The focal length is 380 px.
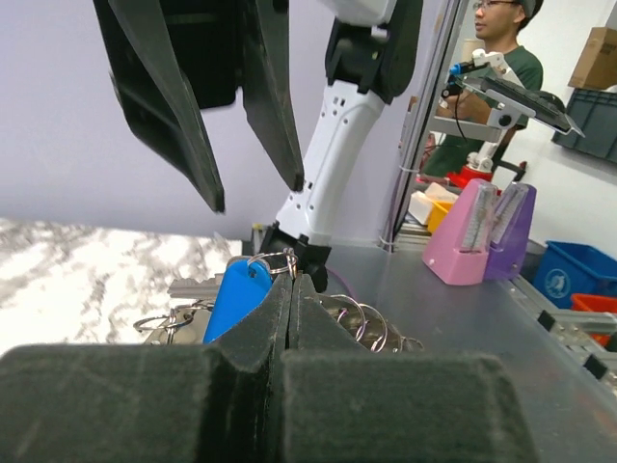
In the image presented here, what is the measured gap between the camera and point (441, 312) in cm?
65.8

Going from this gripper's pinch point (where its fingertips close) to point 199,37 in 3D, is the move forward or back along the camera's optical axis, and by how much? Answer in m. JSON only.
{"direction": "forward", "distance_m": 0.032}

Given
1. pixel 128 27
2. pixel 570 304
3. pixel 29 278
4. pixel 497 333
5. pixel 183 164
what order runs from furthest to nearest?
pixel 570 304
pixel 497 333
pixel 29 278
pixel 183 164
pixel 128 27

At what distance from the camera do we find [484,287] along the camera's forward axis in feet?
2.508

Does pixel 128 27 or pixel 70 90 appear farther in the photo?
pixel 70 90

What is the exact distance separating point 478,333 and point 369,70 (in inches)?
17.77

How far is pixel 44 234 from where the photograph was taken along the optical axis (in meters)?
0.649

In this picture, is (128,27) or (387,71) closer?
(128,27)

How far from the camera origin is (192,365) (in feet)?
0.112

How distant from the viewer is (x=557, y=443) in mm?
446

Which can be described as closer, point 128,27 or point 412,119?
point 128,27

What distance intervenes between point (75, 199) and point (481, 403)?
83.7cm

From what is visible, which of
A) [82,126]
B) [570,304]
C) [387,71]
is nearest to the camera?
[387,71]

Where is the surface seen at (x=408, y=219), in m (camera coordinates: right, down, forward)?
(0.267, -0.046, 1.036)

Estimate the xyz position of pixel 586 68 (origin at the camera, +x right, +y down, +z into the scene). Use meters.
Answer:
(1.670, -1.012, 2.262)

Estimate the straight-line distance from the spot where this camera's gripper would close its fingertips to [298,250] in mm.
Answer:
313

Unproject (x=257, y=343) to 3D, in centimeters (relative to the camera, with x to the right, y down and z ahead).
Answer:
(-1.1, 2.3, 8.1)

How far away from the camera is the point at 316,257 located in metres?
0.473

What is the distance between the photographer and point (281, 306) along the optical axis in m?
0.108

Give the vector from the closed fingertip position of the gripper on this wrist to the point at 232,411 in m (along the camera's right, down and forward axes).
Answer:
(-0.004, 0.004, -0.101)

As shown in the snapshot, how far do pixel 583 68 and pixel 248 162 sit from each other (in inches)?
99.26

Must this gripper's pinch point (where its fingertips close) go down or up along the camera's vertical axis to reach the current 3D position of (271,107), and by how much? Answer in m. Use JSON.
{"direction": "up", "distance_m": 0.078}

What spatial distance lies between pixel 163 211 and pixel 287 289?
69.9cm

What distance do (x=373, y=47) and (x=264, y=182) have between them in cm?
41.3

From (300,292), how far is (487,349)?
564 mm

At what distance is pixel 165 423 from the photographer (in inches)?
1.19

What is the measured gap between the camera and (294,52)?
0.665 metres
